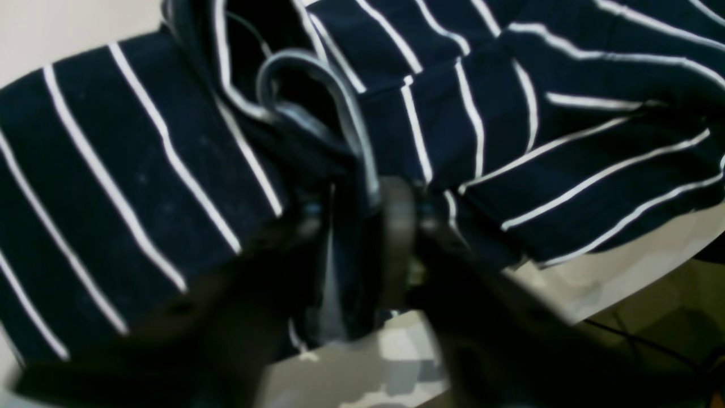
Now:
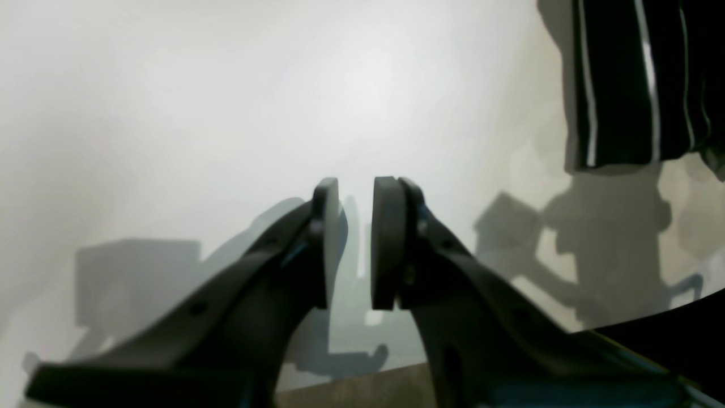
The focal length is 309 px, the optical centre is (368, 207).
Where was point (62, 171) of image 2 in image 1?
out of view
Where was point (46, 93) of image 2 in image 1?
out of view
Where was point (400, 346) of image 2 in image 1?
out of view
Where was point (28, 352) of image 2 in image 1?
out of view
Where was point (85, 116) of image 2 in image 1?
out of view
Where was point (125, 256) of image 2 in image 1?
out of view
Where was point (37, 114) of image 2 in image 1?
out of view
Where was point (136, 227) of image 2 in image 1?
out of view
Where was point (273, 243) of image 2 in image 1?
on the gripper
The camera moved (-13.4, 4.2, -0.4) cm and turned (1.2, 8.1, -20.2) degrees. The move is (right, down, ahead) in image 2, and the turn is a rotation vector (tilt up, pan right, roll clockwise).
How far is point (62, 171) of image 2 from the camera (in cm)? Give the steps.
Match in image 1: out of view, so can't triangulate
Estimated depth ≈ 13.0 cm
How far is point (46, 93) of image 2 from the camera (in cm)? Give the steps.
Match in image 1: out of view, so can't triangulate
Estimated depth ≈ 12.5 cm
